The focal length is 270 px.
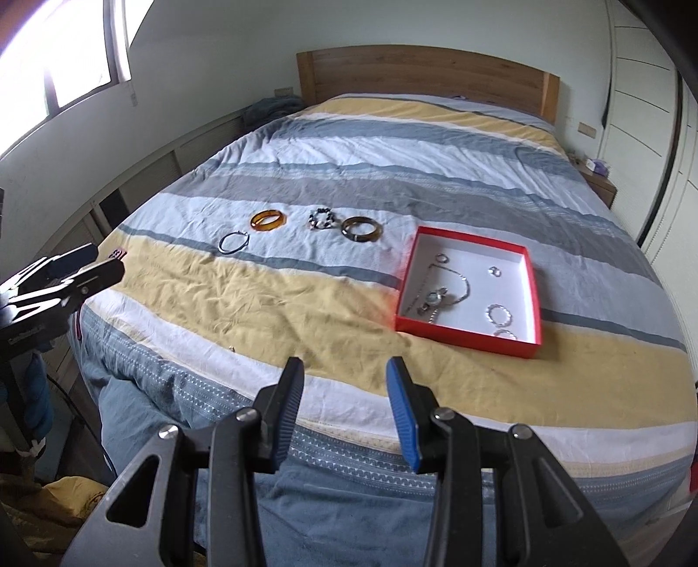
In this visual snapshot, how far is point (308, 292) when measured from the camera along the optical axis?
1.330ft

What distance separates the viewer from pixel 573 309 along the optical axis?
0.330 m

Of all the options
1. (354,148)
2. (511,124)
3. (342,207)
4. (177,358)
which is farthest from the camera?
(511,124)

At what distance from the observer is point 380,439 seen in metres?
0.252

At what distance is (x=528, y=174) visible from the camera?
0.698 meters

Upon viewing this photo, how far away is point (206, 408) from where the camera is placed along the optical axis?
0.889 ft

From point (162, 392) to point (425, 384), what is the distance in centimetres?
34.8

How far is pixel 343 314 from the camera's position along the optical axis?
1.197 feet

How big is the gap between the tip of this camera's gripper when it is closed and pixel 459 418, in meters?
0.066

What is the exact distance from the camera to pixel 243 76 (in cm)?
146.6

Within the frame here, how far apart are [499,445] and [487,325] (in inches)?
12.65

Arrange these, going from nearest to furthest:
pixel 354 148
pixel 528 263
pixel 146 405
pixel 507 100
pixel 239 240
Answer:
pixel 146 405 → pixel 528 263 → pixel 239 240 → pixel 354 148 → pixel 507 100

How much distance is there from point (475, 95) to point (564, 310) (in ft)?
5.510

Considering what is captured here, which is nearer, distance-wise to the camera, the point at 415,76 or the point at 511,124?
the point at 511,124

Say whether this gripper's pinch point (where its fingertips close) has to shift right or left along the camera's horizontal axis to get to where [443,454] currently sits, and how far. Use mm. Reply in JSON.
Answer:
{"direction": "right", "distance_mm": 27}

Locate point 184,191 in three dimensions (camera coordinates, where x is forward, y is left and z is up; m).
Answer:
(0.723, 0.533, 0.338)

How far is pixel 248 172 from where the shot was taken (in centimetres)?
77.4

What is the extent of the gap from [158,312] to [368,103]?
58.62 inches

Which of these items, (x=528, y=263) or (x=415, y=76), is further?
(x=415, y=76)

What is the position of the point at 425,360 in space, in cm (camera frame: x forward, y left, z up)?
(31.2, -9.8, -8.1)

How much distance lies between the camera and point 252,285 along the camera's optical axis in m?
0.424

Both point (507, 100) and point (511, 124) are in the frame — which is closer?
point (511, 124)

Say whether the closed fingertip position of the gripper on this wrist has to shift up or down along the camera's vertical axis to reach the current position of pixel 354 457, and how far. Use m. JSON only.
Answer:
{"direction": "down", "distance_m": 0.133}

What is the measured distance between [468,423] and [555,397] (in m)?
0.311

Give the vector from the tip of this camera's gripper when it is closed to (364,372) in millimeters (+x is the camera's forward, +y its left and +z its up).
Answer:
(184, -21, -58)

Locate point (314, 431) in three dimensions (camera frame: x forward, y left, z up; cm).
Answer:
(26.1, 3.3, -14.9)

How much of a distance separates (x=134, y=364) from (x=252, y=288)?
239 millimetres
